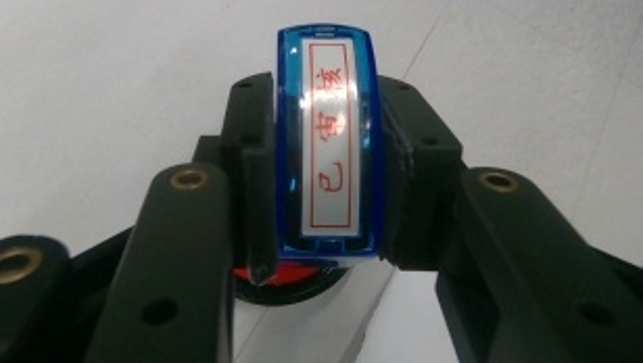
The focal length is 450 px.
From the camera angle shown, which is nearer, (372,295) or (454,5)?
(372,295)

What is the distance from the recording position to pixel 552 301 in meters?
0.058

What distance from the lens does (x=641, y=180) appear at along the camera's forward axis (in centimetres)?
21.3

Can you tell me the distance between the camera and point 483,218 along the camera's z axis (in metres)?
0.073

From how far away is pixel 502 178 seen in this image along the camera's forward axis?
8.4 centimetres

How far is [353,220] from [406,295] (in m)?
0.085

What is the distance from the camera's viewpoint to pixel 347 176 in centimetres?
9.8

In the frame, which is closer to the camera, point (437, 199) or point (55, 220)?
point (437, 199)

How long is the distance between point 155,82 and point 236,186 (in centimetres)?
11.7

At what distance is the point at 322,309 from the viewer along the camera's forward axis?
6.58 inches

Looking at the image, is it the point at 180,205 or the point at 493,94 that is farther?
the point at 493,94

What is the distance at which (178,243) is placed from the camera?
6.4 centimetres

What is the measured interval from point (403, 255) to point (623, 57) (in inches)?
8.31

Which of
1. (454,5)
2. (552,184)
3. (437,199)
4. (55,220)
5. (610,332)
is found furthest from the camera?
(454,5)

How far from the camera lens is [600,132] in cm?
21.8

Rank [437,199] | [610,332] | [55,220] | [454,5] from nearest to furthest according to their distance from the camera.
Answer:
1. [610,332]
2. [437,199]
3. [55,220]
4. [454,5]

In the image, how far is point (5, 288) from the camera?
5.4 cm

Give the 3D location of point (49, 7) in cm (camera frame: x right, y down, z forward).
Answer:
(-11.9, -7.6, 18.4)

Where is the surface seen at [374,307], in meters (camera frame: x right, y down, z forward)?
(0.019, 0.046, 0.171)

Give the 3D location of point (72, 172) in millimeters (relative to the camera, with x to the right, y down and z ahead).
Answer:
(-95, -4, 165)

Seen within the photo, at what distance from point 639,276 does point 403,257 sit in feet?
0.127

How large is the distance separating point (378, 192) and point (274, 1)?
143 mm
